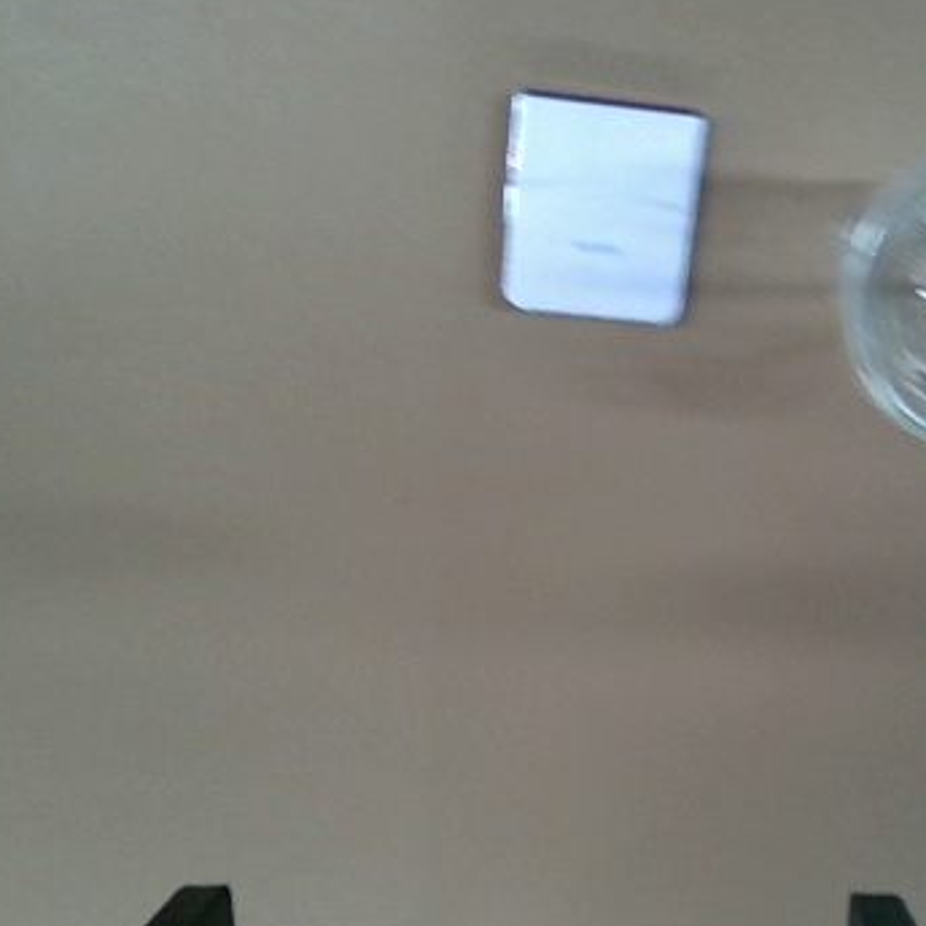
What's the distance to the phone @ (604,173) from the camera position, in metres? 0.422 metres
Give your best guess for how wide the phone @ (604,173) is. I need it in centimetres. 8.0 centimetres
